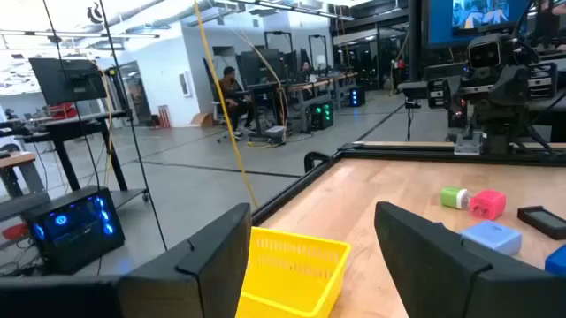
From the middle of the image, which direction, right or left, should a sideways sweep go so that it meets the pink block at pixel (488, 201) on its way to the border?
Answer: right
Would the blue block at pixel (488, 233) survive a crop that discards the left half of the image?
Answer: yes
